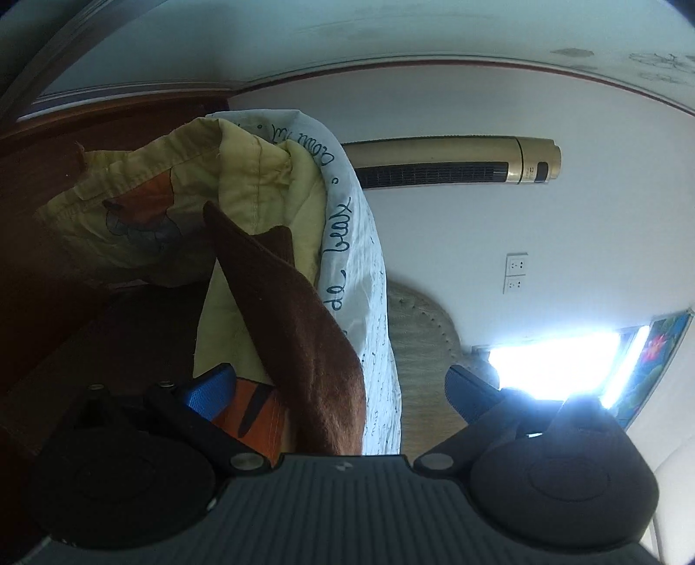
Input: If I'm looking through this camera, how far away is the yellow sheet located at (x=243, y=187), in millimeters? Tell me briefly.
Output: The estimated depth of the yellow sheet located at (x=243, y=187) from the camera is 207 millimeters.
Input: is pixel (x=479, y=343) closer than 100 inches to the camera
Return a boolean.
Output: True
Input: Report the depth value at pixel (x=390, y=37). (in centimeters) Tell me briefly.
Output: The depth of pixel (x=390, y=37) is 48.2 centimeters.
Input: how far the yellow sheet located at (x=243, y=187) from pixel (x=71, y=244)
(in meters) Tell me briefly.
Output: The distance separating the yellow sheet located at (x=243, y=187) and pixel (x=71, y=244) is roughly 0.241 meters.
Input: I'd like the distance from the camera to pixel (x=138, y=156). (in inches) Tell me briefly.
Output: Along the camera's viewing axis, pixel (x=138, y=156) is 8.6 inches out.
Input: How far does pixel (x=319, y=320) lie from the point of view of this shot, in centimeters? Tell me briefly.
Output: The z-distance from the camera to pixel (x=319, y=320) is 16.1 centimeters.
